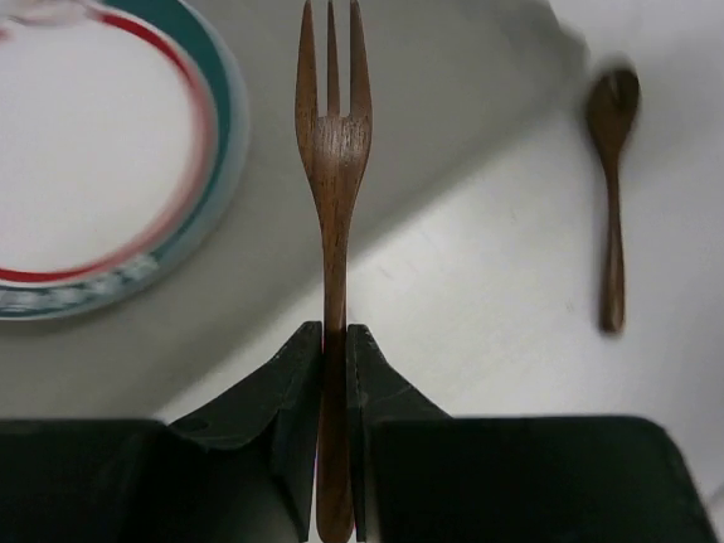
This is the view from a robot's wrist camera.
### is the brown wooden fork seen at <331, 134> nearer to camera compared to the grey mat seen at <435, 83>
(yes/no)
yes

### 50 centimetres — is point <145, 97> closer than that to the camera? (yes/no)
yes

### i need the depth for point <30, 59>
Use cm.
The depth is 27.8 centimetres.

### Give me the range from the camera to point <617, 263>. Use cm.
It's 27.9 centimetres away.

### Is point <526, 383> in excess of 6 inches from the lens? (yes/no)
yes

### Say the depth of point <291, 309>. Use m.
I'd estimate 0.263 metres.

